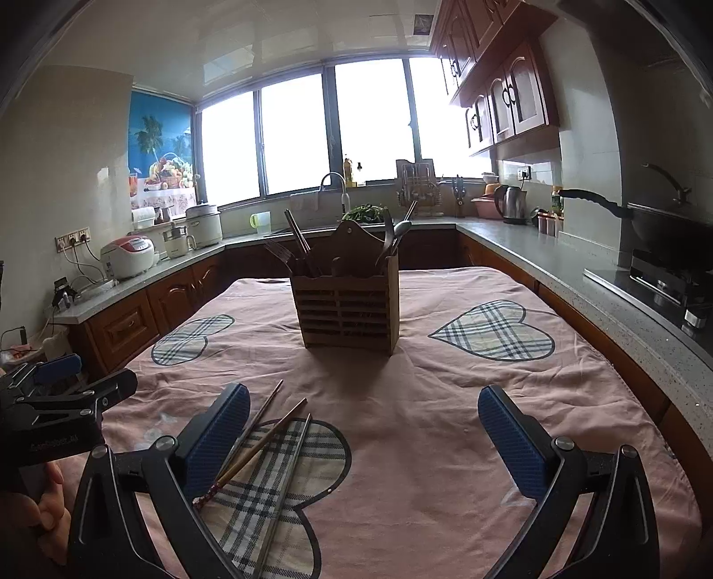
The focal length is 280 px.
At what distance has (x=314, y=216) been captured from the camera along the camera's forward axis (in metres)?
2.006

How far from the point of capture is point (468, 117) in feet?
5.016

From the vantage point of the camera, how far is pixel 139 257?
104.7cm

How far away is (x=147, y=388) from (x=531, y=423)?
473 millimetres

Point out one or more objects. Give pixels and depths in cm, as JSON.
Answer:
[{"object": "slatted wooden utensil holder", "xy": [350, 310], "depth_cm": 38.1}]

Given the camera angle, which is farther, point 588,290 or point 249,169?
point 249,169

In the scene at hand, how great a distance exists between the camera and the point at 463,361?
349mm

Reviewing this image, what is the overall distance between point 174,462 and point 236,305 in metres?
0.629

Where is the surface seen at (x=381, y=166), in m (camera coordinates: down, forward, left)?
(-1.123, 2.020, -0.153)

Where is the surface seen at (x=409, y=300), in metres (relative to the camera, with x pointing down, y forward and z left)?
(-0.011, 0.568, -0.098)

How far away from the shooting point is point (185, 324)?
21.38 inches

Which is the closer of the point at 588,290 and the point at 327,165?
the point at 588,290

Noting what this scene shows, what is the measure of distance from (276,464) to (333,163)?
2.253m

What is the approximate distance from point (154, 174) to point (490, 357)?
246.2cm

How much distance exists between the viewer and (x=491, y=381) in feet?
0.970

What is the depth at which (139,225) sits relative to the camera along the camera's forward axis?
1.350 meters

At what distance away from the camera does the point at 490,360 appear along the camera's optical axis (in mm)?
337

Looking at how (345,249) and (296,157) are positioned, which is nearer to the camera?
(345,249)
